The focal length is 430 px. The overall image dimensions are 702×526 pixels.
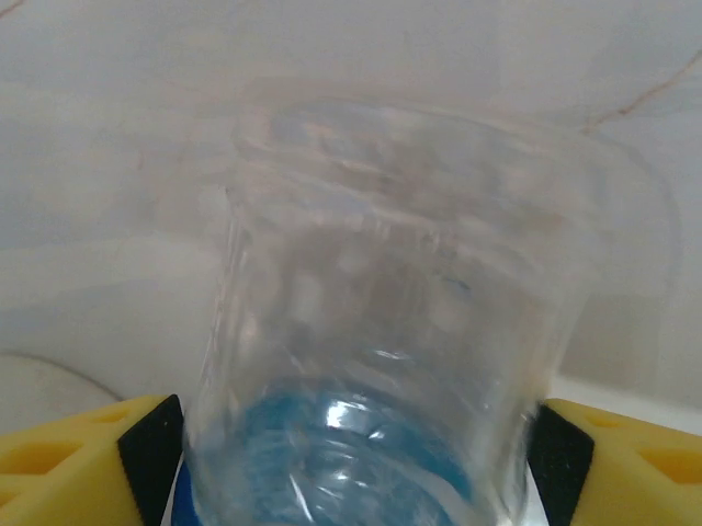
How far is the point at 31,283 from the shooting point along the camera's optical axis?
0.157 metres

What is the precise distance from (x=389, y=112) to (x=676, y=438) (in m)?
0.086

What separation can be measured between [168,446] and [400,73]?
3.85 inches

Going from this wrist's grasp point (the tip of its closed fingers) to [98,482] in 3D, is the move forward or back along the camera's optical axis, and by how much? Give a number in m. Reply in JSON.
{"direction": "back", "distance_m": 0.028}

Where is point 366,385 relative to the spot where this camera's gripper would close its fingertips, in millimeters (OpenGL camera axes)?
(3, 4, -9)

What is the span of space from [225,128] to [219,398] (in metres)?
0.077

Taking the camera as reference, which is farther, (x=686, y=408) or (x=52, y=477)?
(x=686, y=408)

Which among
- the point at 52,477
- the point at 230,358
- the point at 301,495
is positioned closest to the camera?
the point at 52,477

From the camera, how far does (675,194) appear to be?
8.8 cm

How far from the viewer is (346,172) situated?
4.31 inches

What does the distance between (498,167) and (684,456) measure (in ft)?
0.211

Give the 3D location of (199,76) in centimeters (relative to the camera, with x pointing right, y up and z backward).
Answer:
(-4.2, 5.3, -12.1)

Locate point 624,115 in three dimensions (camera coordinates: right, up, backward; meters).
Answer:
(0.058, 0.031, -0.089)

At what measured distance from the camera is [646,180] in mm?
90

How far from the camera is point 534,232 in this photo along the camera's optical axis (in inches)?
3.88

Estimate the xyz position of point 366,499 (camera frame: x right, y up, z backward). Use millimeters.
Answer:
(4, -48, -87)

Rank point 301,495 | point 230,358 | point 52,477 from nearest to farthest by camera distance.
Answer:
point 52,477
point 301,495
point 230,358

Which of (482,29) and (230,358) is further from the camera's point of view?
(230,358)

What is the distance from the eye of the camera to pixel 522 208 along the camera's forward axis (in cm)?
9.8

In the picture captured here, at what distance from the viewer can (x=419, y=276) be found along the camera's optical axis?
0.340ft

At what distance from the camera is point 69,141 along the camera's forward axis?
14.0 centimetres

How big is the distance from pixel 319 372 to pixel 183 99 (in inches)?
3.39

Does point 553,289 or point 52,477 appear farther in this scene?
point 553,289

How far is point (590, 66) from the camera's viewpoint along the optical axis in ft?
0.294

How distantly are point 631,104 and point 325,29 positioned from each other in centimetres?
7.2

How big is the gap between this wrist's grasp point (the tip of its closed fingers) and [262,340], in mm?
39

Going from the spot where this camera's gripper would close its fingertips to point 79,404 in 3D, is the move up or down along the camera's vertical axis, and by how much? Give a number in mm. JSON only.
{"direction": "down", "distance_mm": 19}
